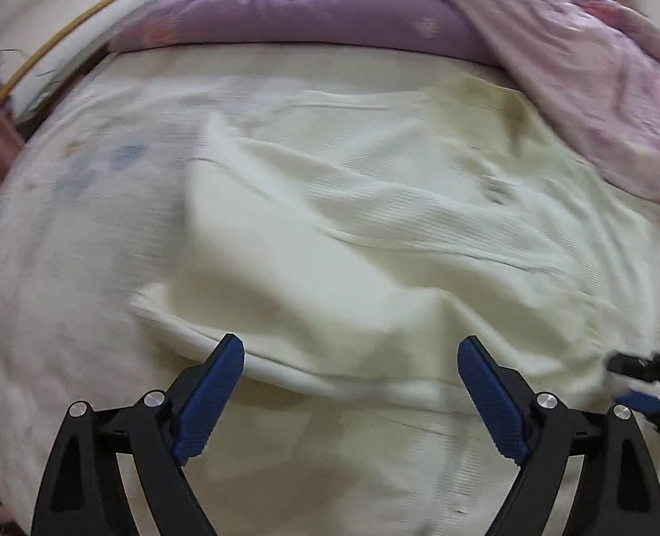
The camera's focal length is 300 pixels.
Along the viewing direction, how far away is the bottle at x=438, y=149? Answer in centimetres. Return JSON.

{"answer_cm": null}

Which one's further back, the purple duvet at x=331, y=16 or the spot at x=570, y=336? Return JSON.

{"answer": "purple duvet at x=331, y=16"}

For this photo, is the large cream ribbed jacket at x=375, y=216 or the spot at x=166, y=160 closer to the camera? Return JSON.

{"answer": "large cream ribbed jacket at x=375, y=216"}

